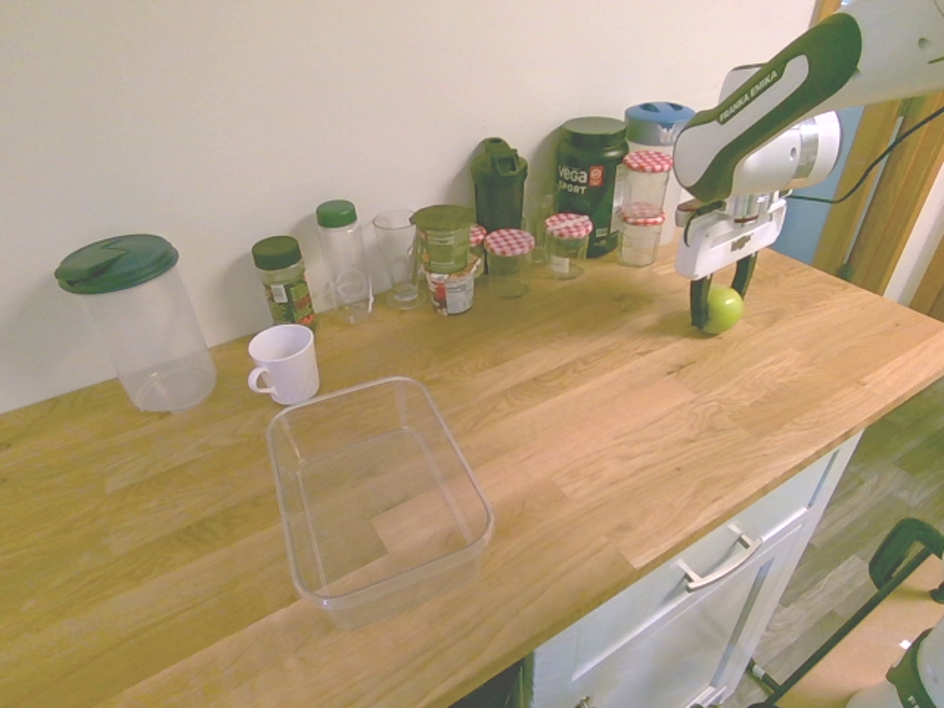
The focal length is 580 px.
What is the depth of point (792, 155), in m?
0.615
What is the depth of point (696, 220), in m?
0.743
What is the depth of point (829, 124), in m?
0.612
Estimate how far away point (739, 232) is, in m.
0.789
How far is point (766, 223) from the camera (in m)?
0.816
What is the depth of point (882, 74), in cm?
44.8
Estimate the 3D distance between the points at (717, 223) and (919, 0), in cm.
34.7
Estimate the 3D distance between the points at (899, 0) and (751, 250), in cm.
41.9
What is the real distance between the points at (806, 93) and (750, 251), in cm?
36.0
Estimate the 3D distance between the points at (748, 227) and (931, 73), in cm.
36.8
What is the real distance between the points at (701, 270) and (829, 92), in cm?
31.2
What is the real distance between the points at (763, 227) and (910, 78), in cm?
38.0
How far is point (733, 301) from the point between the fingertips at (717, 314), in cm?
4.1
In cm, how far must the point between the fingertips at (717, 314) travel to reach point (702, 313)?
5.9
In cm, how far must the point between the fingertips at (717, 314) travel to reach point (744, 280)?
6.2
